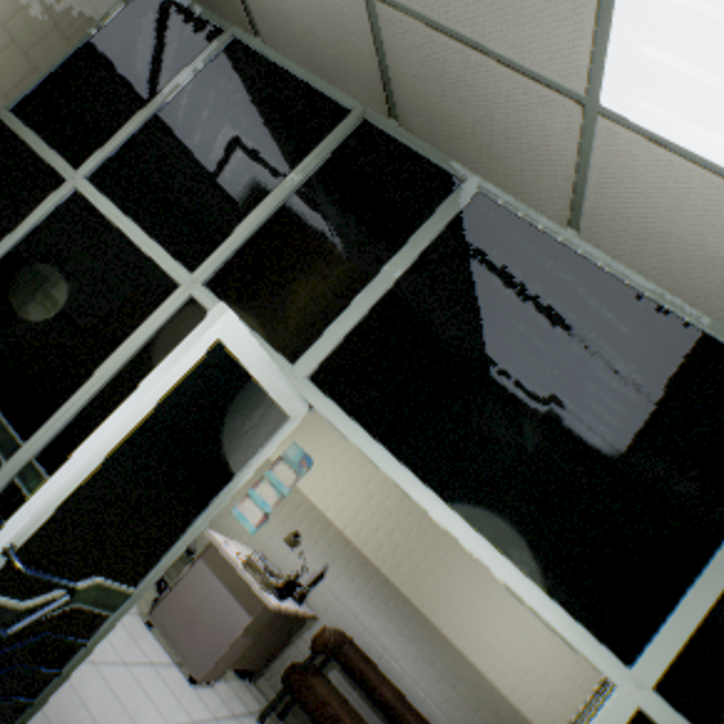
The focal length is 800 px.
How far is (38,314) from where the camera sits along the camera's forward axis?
386 centimetres

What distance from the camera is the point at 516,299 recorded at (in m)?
3.53

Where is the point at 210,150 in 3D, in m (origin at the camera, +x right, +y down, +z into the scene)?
(-0.80, -1.12, 4.02)

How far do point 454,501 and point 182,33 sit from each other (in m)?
2.96

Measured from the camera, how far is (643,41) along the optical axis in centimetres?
225

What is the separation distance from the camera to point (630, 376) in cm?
337

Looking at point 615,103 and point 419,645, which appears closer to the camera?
point 615,103

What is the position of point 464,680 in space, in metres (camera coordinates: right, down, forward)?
(0.85, 2.77, 8.18)

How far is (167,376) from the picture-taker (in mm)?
2608

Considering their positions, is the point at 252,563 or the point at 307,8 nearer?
the point at 307,8

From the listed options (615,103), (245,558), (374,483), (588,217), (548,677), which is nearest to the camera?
(615,103)

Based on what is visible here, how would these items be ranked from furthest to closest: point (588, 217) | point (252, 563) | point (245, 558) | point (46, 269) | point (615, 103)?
1. point (245, 558)
2. point (252, 563)
3. point (46, 269)
4. point (588, 217)
5. point (615, 103)

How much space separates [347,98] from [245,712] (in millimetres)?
5523

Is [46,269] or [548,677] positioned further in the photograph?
[548,677]

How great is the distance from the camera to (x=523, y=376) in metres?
3.43

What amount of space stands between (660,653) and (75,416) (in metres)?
2.46

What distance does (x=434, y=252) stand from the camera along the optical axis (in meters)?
3.65

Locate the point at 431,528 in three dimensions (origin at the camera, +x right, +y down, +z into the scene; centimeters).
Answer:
(63, 156, 861)

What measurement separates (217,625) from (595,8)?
19.0 ft

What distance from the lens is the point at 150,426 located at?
274cm

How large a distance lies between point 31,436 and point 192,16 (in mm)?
2537

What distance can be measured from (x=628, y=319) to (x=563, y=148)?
804mm

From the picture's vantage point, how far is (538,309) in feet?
11.5
